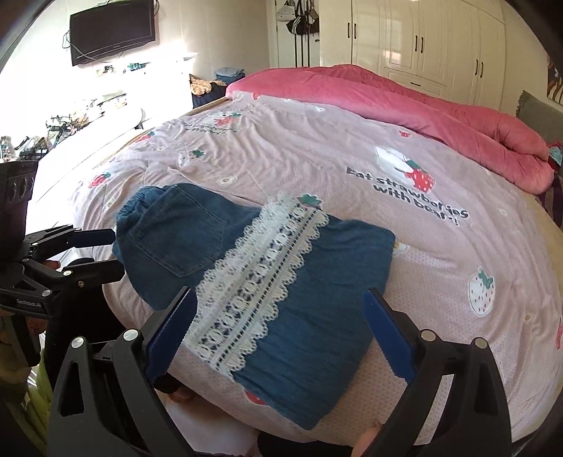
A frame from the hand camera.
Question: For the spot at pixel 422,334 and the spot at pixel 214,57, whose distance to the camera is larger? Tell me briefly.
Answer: The spot at pixel 214,57, I'd say.

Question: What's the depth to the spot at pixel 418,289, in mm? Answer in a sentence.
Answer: The spot at pixel 418,289 sits about 206 millimeters away.

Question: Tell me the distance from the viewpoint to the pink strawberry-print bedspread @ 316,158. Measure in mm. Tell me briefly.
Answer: About 427 millimeters.

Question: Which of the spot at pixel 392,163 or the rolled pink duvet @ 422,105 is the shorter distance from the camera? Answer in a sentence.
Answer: It's the spot at pixel 392,163.

